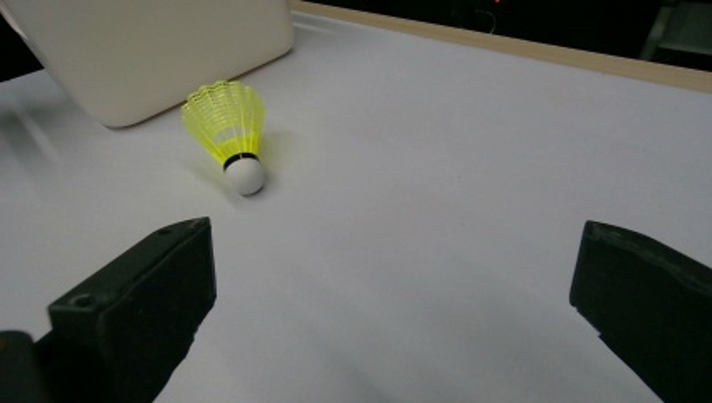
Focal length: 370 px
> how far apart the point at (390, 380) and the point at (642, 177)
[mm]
Around 204 millimetres, point to point.
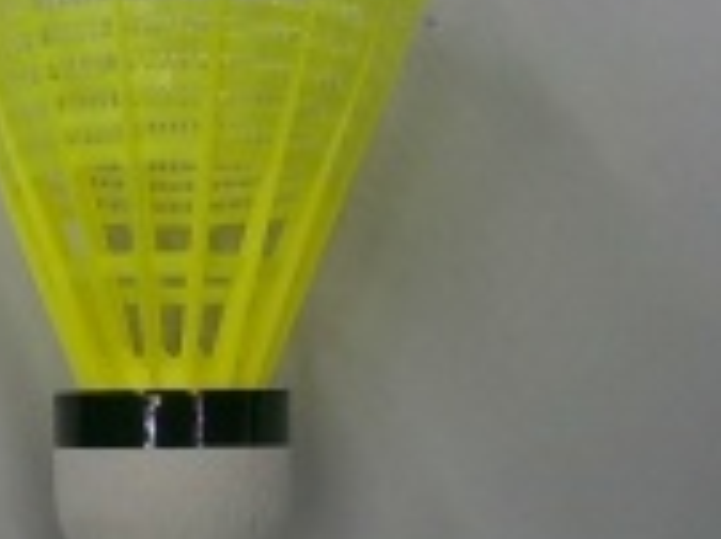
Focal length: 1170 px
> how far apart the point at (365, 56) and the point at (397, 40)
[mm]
Around 7 millimetres, point to point.
